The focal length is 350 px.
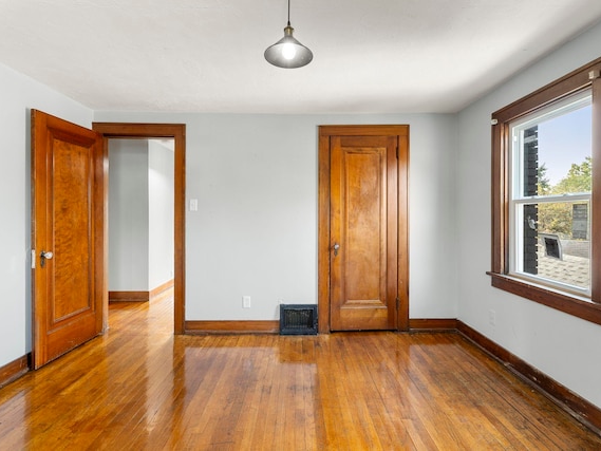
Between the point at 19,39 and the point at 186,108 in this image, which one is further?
the point at 186,108

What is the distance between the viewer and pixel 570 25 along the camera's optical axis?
2113mm

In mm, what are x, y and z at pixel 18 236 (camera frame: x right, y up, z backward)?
(-2259, -84, -2843)

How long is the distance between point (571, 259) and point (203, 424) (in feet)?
8.66

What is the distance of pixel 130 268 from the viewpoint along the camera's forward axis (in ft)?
17.6

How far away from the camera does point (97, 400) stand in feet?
7.97

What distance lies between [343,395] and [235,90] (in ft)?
8.70

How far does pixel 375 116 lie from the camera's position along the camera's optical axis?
12.7 ft

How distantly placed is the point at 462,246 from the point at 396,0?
2.70 meters

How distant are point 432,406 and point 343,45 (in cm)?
247

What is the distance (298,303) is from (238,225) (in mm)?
1081

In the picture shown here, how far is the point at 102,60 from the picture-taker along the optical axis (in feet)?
8.50

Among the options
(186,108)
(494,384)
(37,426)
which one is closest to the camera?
(37,426)

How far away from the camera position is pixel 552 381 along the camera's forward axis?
2447mm

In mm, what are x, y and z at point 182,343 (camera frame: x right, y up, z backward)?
(-1181, -1181, -3543)

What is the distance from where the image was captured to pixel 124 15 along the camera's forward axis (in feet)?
6.59

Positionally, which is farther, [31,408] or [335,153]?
[335,153]

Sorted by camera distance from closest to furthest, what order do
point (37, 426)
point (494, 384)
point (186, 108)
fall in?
point (37, 426) < point (494, 384) < point (186, 108)

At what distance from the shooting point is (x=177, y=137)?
3834mm

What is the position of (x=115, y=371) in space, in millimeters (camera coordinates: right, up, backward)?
(-1512, -1192, -2903)

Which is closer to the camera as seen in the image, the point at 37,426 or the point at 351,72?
the point at 37,426

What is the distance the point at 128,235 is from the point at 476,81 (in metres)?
4.94

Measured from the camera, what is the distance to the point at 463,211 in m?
3.78
